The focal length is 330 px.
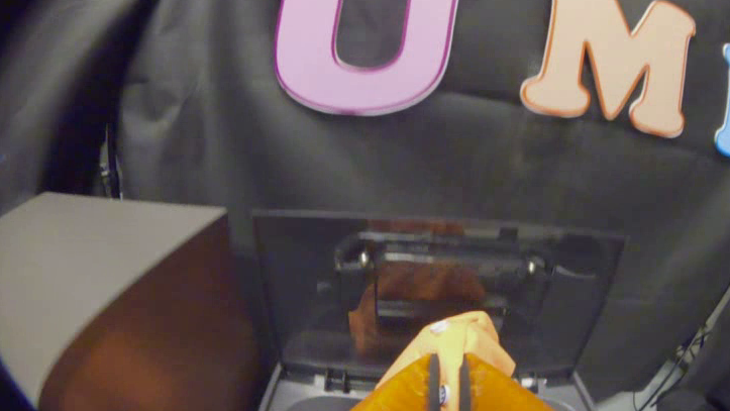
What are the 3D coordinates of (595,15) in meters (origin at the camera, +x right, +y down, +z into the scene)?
(0.305, -0.337, 0.319)

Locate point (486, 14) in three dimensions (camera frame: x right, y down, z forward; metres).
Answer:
(0.145, -0.311, 0.367)

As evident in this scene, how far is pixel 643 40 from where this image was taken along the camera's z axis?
1.027ft

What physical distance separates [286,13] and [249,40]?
0.076 m

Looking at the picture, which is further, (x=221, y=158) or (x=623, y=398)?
(x=623, y=398)

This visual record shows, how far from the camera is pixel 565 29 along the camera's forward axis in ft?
1.125

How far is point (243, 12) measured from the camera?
431 mm

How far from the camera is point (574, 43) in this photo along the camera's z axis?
34.8 cm

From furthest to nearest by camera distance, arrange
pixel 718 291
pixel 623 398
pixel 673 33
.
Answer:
pixel 623 398 → pixel 718 291 → pixel 673 33

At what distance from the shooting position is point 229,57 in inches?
18.24

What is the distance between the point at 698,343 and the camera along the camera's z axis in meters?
0.598

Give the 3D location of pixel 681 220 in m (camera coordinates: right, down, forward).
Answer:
(0.586, 0.023, 0.411)

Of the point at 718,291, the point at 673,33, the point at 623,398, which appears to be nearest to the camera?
the point at 673,33

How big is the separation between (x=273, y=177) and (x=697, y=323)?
108.5 centimetres

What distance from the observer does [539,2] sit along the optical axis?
0.340 m

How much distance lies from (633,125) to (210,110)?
0.691 meters

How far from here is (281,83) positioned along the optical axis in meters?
0.462

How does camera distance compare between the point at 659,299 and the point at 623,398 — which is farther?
the point at 623,398

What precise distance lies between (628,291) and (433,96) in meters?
0.567

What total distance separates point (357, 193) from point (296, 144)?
128 millimetres

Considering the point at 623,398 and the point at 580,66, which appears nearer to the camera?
the point at 580,66

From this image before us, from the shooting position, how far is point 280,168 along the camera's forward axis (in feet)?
1.686

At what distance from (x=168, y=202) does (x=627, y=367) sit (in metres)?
1.170
